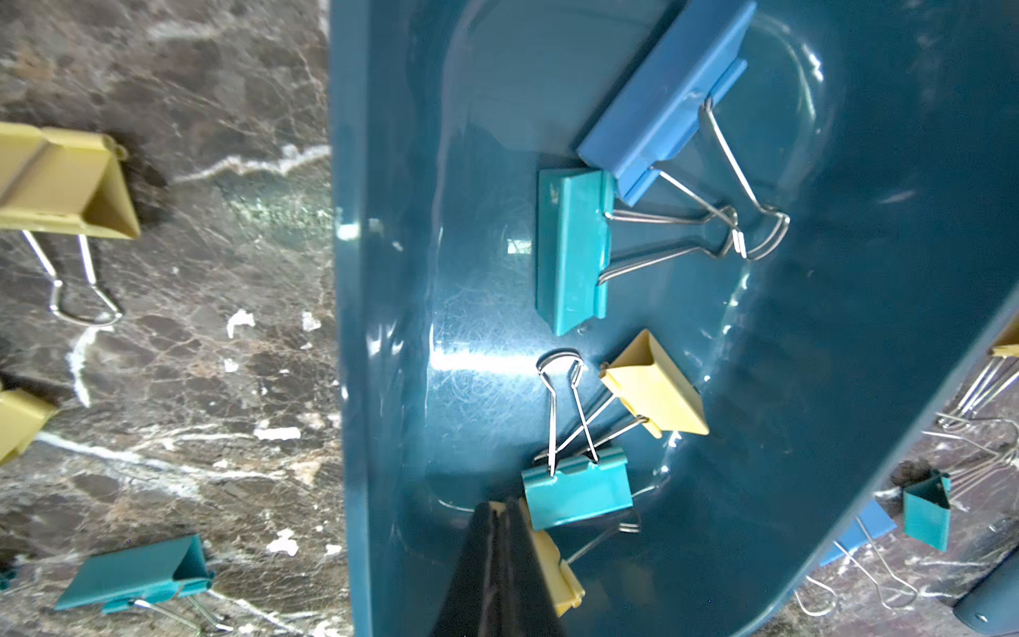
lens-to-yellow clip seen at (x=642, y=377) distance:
14.8 cm.
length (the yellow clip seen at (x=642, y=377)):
5.0 cm.
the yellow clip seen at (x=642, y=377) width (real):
2.6 cm.
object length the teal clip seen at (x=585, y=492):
5.0 cm.
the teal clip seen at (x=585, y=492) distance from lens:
17.1 cm.
